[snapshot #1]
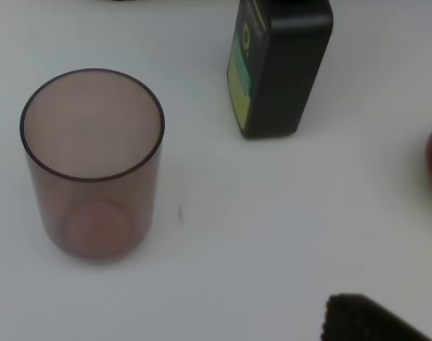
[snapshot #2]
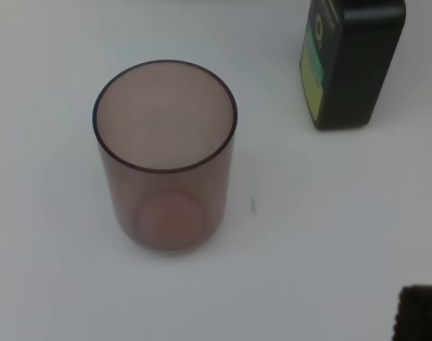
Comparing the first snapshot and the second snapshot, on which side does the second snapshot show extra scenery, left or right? Left.
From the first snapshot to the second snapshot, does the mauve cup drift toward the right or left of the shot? Right.
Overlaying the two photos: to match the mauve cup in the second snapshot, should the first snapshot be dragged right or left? Right.
